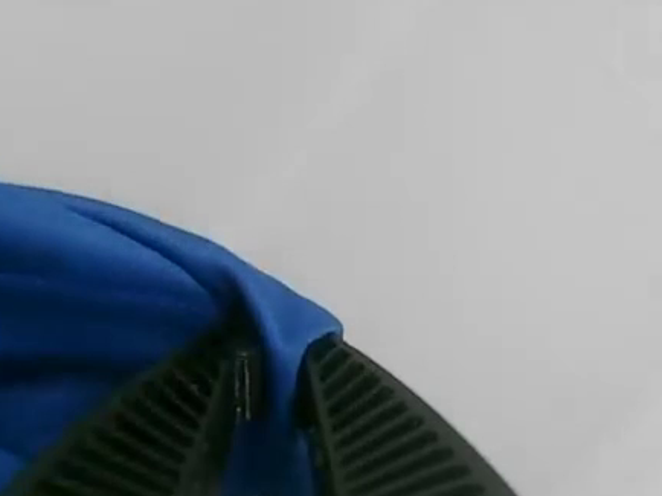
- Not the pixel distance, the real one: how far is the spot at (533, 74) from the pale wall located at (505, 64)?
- approx. 2 centimeters
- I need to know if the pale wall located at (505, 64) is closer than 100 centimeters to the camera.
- yes
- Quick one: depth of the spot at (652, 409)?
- approx. 55 centimeters
